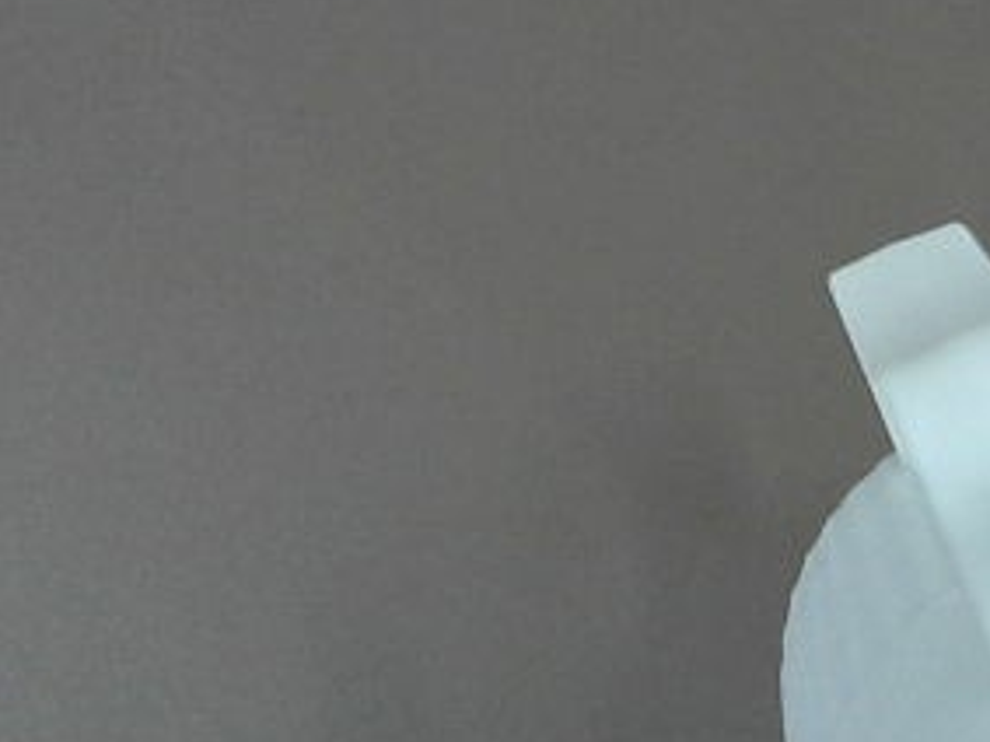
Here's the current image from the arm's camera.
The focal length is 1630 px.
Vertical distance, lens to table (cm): 25
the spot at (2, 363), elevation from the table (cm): 0
